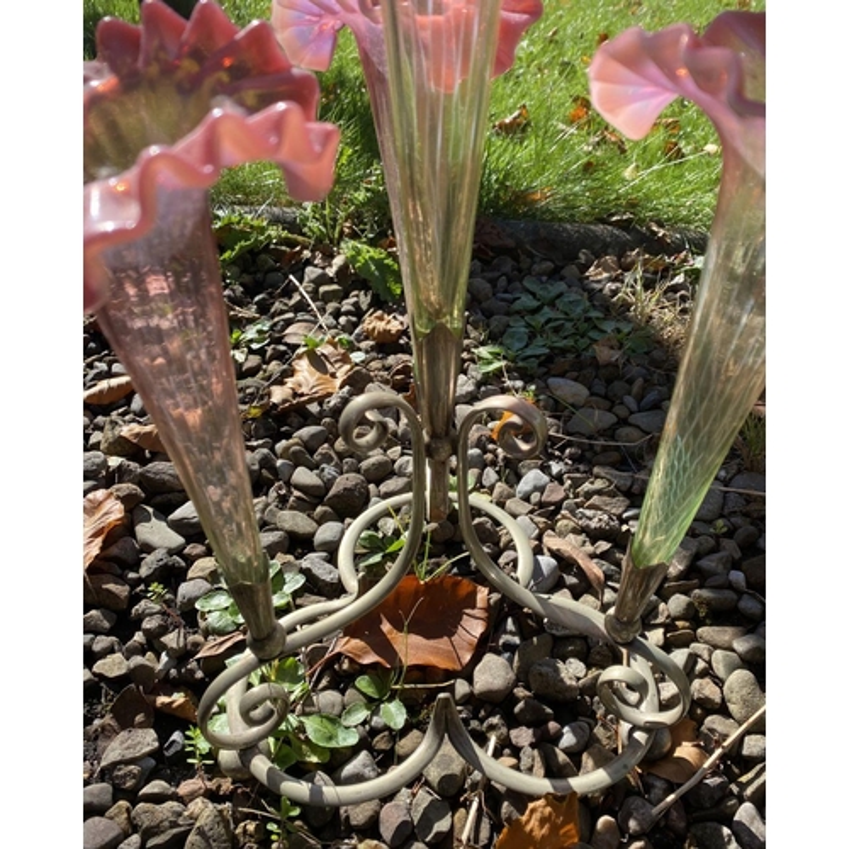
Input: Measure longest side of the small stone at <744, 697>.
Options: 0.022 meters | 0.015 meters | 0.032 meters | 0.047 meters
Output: 0.032 meters
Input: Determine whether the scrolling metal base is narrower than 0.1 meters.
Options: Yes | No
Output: No
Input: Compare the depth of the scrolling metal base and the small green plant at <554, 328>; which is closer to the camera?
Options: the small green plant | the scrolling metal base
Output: the scrolling metal base
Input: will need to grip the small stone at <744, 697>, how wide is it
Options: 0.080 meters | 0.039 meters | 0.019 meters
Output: 0.019 meters
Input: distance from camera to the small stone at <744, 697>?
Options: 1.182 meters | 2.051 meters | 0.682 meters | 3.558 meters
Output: 0.682 meters
